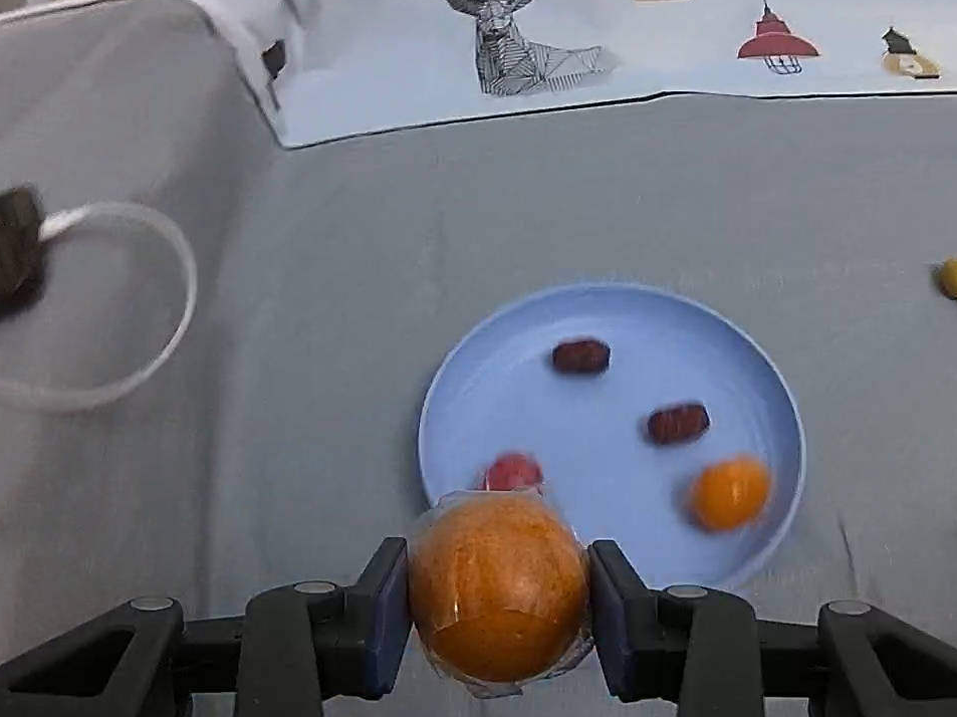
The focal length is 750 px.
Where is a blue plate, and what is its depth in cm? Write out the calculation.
Position in the image: (786, 408)
Endpoints: (446, 355), (801, 492)
Size in pixels = √((801 − 446)² + (492 − 355)²) = 381 px
Actual size ≈ 20.1 cm
Distance from the camera = focal length × actual size / size in pixels = 750 × 20.1 / 381 = 39.6 cm
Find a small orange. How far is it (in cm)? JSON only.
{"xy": [730, 492], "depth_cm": 34.8}
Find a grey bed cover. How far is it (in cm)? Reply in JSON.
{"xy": [326, 309], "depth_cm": 47.1}
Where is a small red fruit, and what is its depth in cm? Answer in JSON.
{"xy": [514, 469], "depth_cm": 36.1}
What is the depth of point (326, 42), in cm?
59.8
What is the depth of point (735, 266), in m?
0.47
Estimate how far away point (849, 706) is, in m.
0.07
